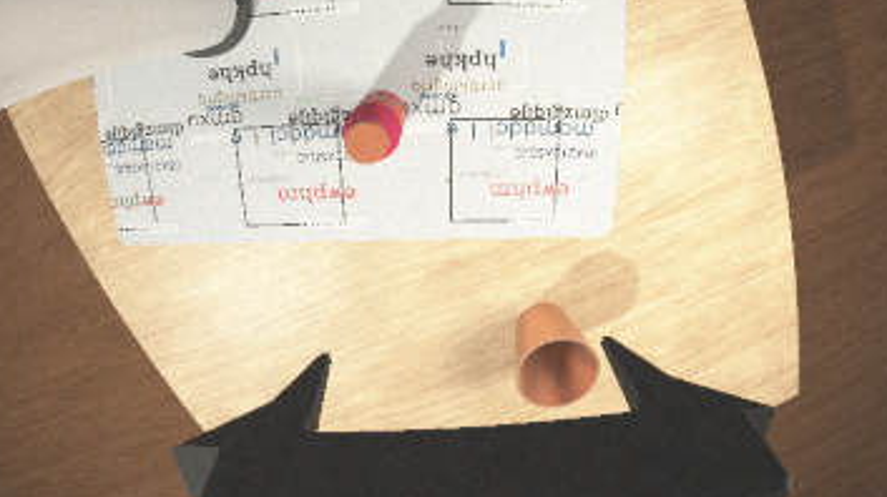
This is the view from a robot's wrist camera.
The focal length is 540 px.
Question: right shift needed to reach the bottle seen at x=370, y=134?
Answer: no

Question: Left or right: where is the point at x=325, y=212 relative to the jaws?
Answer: left

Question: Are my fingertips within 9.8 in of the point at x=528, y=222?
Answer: no

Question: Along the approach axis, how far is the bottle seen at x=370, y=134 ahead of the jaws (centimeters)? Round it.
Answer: 24 cm

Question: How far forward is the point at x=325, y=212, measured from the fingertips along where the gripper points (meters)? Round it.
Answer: 0.38 m

